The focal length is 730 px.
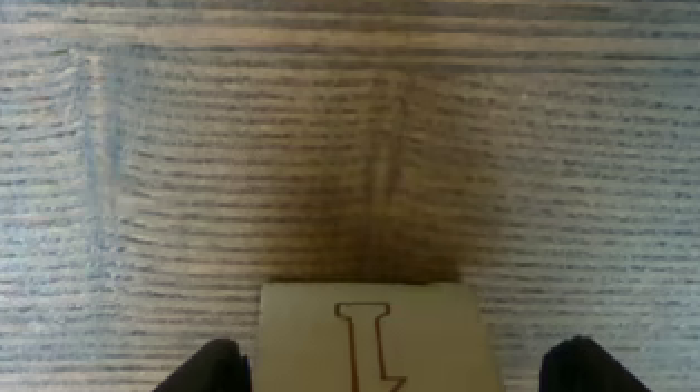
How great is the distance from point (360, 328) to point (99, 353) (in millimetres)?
43

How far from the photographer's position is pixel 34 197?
0.334 ft

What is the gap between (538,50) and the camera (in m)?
0.093

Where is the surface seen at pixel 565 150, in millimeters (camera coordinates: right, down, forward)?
(31, -7, 101)

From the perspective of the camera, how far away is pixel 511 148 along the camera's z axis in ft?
0.330

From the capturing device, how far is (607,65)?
95 millimetres

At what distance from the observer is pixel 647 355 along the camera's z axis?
12.1cm

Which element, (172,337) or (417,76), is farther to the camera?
(172,337)

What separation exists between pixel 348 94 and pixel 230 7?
1.9 centimetres

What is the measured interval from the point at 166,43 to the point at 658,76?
66mm

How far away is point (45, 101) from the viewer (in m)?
0.095

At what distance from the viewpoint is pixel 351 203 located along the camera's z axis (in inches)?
4.10

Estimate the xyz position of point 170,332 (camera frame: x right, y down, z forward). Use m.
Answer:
(-0.027, 0.020, 0.114)

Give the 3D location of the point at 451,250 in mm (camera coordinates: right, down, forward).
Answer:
(15, 8, 109)

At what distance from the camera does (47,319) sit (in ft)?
0.369

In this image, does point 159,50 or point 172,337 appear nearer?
point 159,50

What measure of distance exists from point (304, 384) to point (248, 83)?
3.8 centimetres

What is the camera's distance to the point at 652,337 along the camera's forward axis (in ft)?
0.391

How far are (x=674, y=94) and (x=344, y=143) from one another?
47 mm
